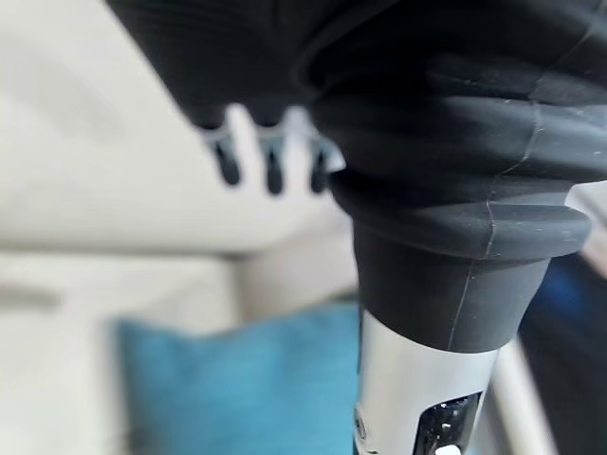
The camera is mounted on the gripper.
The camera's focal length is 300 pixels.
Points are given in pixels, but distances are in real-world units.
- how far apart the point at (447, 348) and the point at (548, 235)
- 1.6 inches
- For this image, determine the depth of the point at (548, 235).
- 2.7 inches
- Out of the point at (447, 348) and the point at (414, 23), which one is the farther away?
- The point at (447, 348)
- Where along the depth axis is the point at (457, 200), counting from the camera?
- 2.7 inches
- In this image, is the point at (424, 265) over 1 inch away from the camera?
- Yep
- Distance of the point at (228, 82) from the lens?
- 3.1 inches
